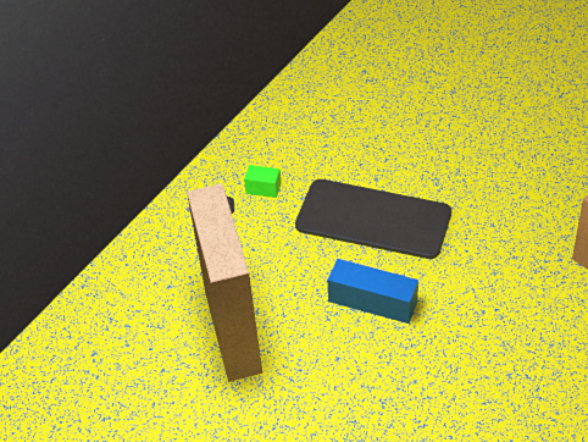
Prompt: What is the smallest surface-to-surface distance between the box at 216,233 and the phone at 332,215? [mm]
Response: 92

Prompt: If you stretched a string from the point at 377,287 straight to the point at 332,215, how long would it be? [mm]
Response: 132

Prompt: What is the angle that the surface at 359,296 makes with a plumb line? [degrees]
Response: 0

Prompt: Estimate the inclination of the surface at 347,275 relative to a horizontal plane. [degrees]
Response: 0

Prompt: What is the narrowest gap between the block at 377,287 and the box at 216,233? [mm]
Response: 83

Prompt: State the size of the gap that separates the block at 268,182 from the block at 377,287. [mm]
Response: 135

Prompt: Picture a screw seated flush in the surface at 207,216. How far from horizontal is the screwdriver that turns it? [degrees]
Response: 90

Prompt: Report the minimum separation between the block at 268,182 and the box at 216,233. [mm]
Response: 125

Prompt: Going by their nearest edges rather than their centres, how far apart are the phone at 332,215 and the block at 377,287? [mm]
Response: 50

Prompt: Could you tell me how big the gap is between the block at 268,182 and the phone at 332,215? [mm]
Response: 32

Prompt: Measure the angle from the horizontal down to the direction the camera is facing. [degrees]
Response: 49

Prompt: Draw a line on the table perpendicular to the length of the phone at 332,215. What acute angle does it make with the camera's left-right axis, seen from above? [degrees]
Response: 68

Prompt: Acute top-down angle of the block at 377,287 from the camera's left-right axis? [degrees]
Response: 22

